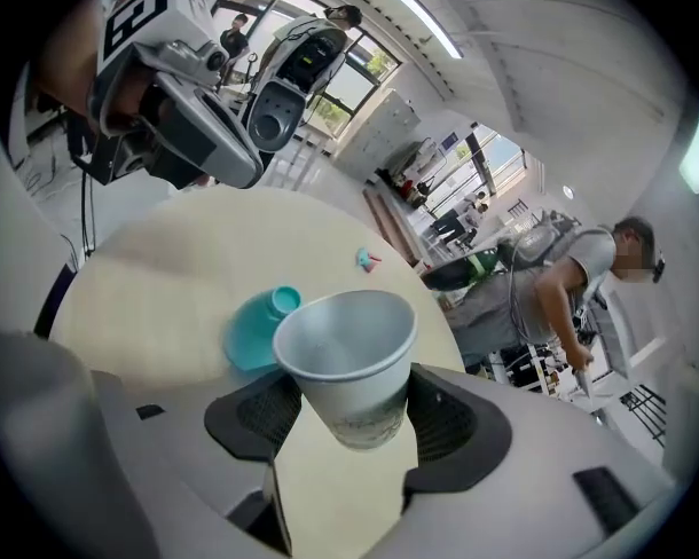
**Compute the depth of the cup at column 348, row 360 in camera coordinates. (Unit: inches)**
3.8 inches

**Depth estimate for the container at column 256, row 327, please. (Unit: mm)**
124 millimetres

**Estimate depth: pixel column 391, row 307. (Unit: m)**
0.096 metres

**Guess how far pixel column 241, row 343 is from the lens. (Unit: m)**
0.141 metres

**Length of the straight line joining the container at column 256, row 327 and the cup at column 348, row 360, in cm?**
7.9 centimetres

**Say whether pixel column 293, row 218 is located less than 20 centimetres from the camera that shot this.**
no

